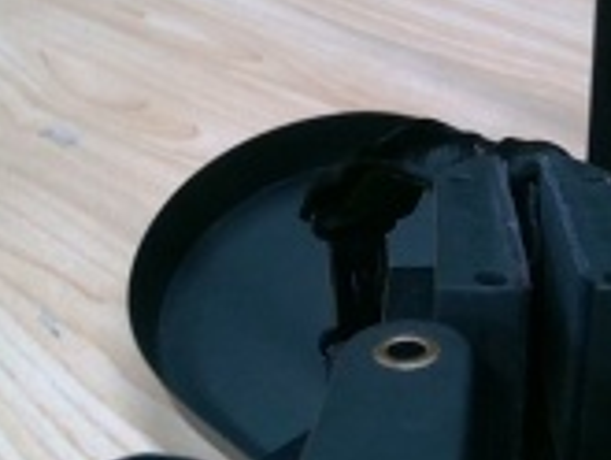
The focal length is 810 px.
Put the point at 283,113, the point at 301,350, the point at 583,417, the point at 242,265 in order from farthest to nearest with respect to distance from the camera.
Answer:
the point at 283,113 > the point at 242,265 > the point at 301,350 > the point at 583,417

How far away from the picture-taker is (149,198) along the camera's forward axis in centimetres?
38.7

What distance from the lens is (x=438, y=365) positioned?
0.070 m

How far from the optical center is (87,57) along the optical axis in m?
0.482

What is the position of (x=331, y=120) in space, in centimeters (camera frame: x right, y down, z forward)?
(1.2, -4.7, 35.1)

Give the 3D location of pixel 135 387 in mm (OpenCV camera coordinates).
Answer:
(-60, 57, 314)

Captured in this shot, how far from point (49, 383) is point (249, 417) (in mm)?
82

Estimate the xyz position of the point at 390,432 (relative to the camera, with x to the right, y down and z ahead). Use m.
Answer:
(0.007, 0.016, 0.062)

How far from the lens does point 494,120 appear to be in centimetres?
37.6

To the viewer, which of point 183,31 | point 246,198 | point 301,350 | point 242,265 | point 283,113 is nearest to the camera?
point 301,350

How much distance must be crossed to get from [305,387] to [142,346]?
0.189ft

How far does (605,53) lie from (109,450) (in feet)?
0.699

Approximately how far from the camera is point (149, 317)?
1.039 feet

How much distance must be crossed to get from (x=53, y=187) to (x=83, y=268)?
0.062 meters

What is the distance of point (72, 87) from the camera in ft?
1.519

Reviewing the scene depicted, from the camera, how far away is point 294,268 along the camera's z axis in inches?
13.17

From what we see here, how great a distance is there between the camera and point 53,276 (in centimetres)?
36.4

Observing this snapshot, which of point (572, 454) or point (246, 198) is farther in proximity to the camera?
point (246, 198)

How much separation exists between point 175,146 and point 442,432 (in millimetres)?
359

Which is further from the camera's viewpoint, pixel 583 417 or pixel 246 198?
pixel 246 198

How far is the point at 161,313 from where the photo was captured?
329 mm

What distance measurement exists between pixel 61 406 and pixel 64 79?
0.217 meters

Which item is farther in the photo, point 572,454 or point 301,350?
point 301,350
